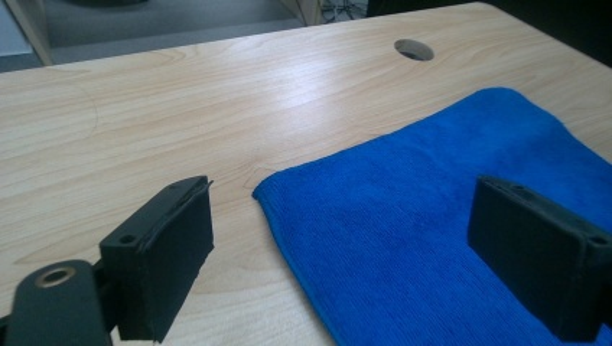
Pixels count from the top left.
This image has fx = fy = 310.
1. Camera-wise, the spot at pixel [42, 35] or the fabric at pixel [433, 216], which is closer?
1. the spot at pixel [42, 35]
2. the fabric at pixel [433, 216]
2. the fabric at pixel [433, 216]
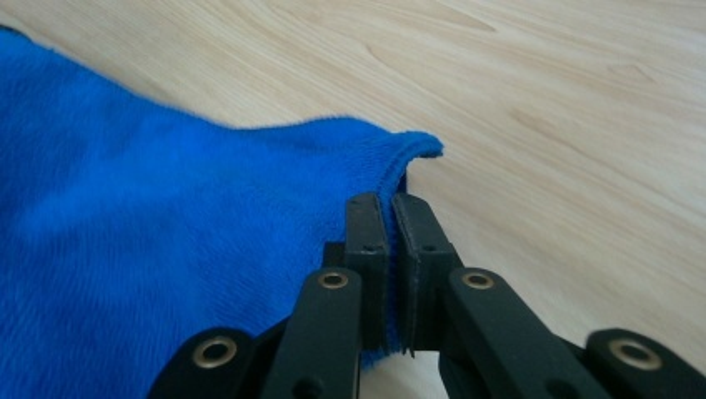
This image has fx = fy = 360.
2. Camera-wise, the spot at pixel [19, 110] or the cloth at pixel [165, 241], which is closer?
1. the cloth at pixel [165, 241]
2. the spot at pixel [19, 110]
1. the cloth at pixel [165, 241]
